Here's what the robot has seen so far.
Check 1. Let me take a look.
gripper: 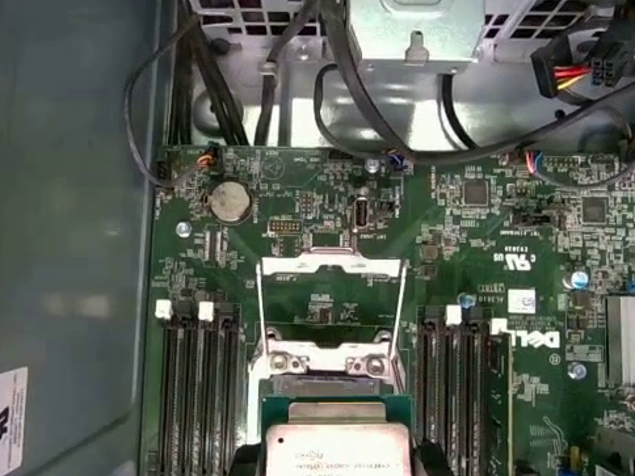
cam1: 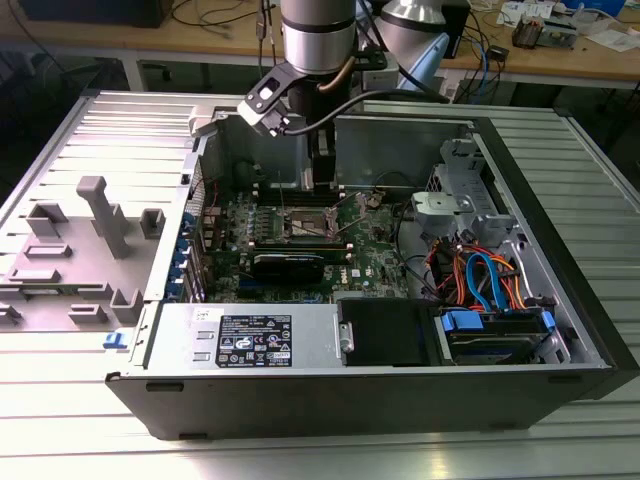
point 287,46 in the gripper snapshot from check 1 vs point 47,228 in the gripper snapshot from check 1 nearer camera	point 47,228 in the gripper snapshot from check 1
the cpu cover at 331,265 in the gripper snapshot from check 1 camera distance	26.1 cm
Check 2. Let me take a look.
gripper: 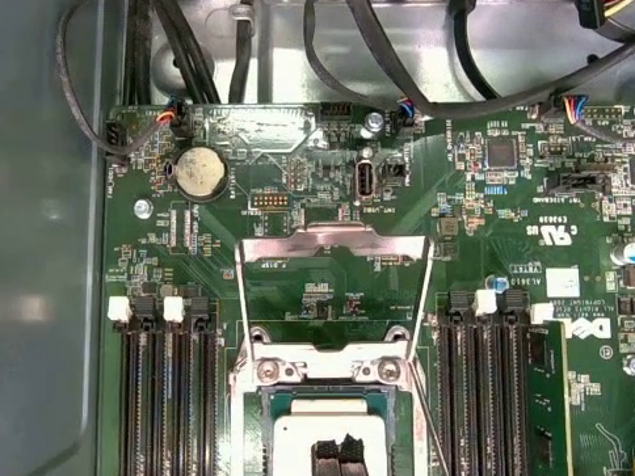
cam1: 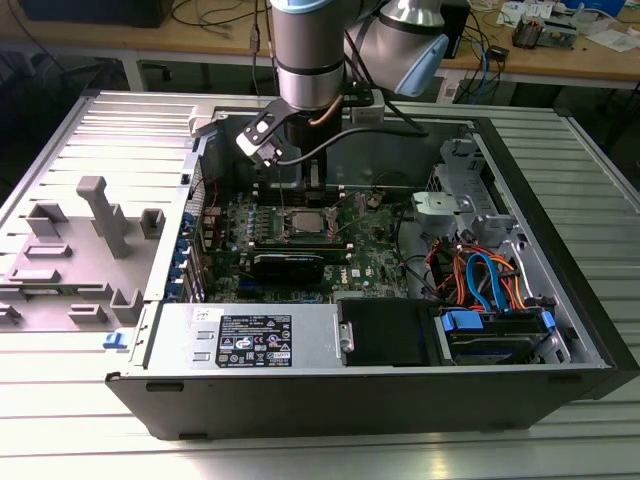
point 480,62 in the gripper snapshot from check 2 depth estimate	23.4 cm
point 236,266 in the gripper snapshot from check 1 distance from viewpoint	26.0 cm
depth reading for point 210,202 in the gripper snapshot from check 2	21.0 cm
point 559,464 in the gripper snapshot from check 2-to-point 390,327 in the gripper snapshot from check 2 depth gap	3.0 cm
